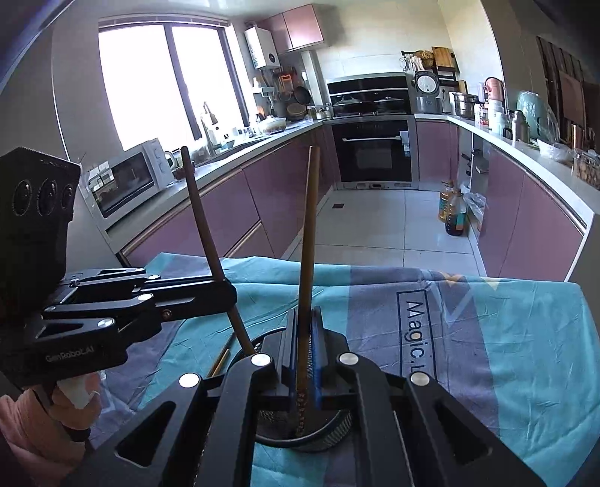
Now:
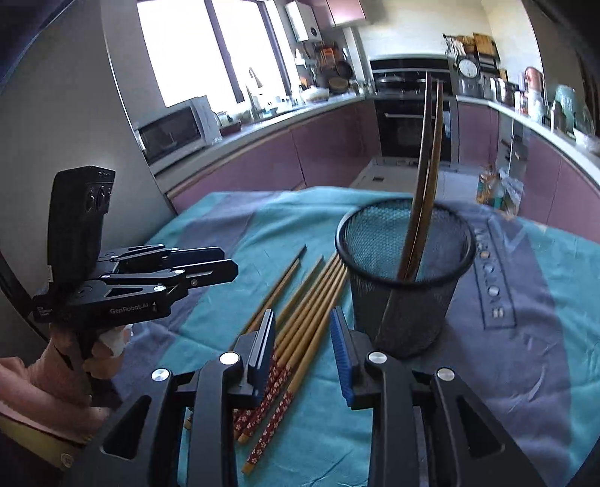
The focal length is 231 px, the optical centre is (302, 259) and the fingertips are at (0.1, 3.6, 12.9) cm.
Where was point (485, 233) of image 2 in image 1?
[420, 308]
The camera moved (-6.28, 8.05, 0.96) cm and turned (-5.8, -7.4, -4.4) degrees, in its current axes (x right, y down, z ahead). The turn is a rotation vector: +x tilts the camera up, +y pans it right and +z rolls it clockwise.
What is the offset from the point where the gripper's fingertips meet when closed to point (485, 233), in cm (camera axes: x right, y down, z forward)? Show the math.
Same point in image 1: (420, 308)
Lens distortion: too large to triangulate
Estimated depth ≈ 22.9 cm
Right of the camera ≈ 23.8 cm
Down from the camera ≈ -3.3 cm
Offset = (right, down, depth) - fingertips = (23.8, -3.3, 22.9) - (0.1, 3.6, 12.9) = (23.7, -6.9, 10.0) cm
Between the fingers? no
